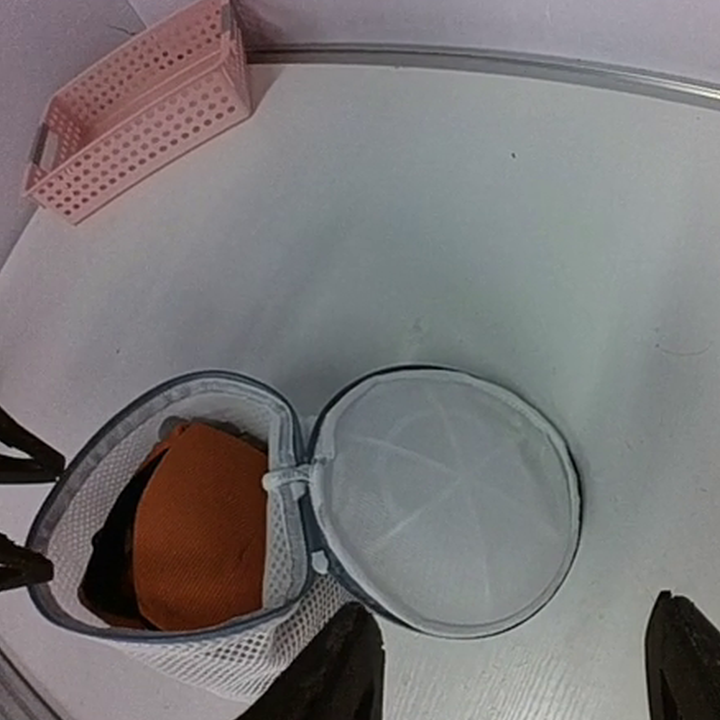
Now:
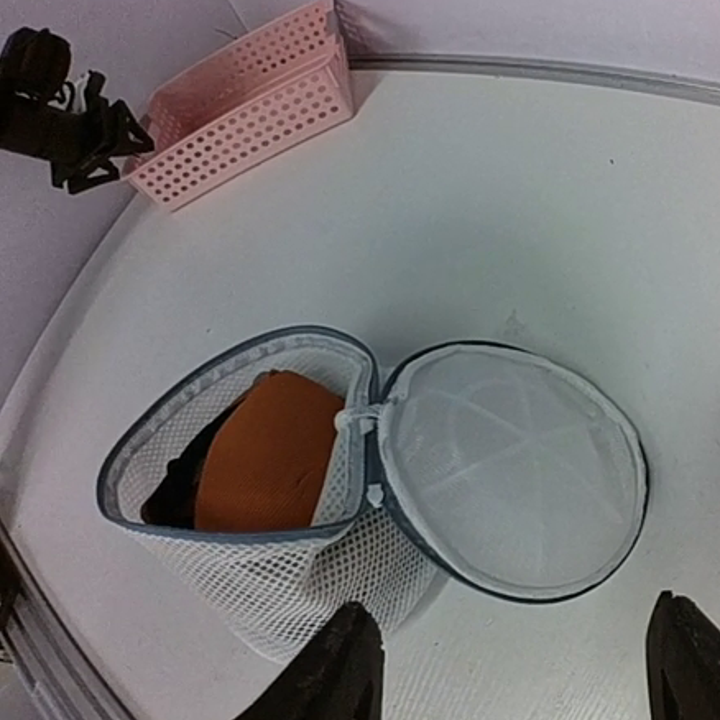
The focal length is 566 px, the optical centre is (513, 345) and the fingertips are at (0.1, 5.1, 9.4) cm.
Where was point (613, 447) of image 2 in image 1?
[544, 460]
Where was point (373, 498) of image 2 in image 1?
[319, 566]
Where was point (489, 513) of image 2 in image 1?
[432, 560]
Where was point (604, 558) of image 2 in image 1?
[547, 579]
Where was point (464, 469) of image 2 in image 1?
[403, 521]
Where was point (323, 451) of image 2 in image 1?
[257, 514]
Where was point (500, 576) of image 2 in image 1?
[452, 620]
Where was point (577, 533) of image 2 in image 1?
[517, 560]
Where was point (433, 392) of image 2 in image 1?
[359, 440]
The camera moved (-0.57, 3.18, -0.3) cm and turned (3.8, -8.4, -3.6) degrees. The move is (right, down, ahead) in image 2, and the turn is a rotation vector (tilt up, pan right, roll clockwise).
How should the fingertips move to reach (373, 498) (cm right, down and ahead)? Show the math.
Match in image 1: (319, 566)
Lens distortion: too large to triangulate
Depth ≈ 25.0 cm
Right of the camera ≈ -6.4 cm
Down from the camera ≈ 7.1 cm
Offset = (right, down, depth) - fingertips = (-6.4, 7.1, 25.0) - (0.1, 5.1, 9.4) = (-6.5, 2.0, 15.6) cm
Between the fingers? no
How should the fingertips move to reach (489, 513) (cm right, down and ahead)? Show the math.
Match in image 1: (432, 560)
Lens distortion: too large to triangulate
Depth ≈ 25.7 cm
Right of the camera ≈ -1.1 cm
Down from the camera ≈ 7.9 cm
Offset = (right, down, depth) - fingertips = (-1.1, 7.9, 25.7) - (0.1, 5.1, 9.4) = (-1.2, 2.8, 16.3) cm
Between the fingers? no
